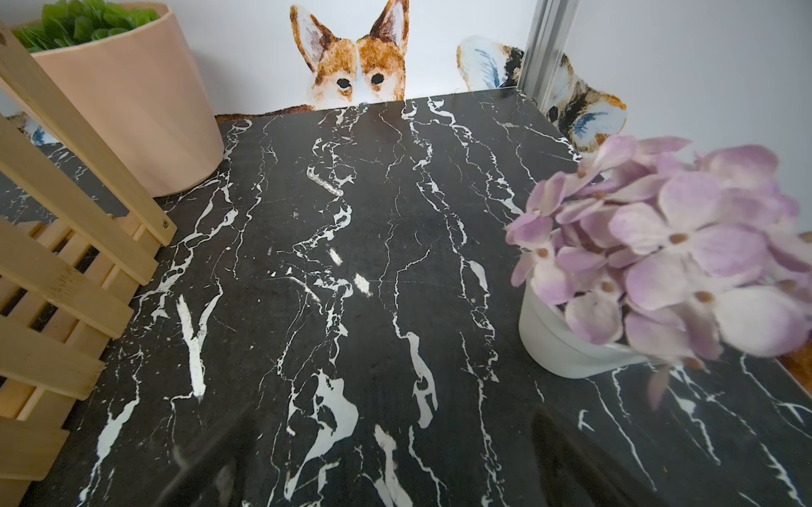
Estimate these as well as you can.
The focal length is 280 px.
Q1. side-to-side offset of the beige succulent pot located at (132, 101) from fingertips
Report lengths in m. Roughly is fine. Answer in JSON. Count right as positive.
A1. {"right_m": -0.21}

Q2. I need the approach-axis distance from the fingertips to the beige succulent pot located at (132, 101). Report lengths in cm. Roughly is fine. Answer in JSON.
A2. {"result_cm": 18}

